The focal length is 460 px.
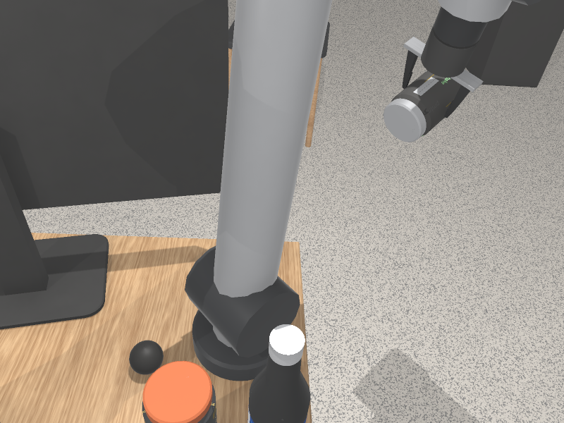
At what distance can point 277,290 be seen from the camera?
21.29 inches

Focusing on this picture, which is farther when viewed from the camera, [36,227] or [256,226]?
[36,227]

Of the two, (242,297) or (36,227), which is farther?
(36,227)

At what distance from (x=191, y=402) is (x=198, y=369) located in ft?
0.111

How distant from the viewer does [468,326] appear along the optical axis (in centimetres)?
144.5

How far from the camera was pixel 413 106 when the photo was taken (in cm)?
60.0

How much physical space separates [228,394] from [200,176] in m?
0.292

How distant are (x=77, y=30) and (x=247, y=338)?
387 mm

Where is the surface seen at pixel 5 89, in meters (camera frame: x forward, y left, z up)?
(0.507, 0.305, 0.135)

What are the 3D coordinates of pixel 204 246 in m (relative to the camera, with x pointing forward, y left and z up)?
(0.785, 0.132, -0.060)

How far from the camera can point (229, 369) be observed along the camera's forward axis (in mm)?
581

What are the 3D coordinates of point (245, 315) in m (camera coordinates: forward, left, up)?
(0.522, 0.041, -0.118)

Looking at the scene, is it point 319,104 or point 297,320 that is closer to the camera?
point 297,320

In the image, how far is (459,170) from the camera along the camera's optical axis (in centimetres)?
211.2

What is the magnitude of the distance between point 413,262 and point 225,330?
122.6 cm

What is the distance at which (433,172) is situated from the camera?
2.088m

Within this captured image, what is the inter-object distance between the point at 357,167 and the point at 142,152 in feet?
5.161

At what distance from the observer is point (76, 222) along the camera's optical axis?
1.681 meters

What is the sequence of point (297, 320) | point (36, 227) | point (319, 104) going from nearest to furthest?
point (297, 320) → point (36, 227) → point (319, 104)

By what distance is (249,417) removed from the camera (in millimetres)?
457

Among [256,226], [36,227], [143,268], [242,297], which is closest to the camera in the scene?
[256,226]

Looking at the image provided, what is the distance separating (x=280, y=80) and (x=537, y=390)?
1.315 m

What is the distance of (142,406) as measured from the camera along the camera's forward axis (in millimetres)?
447
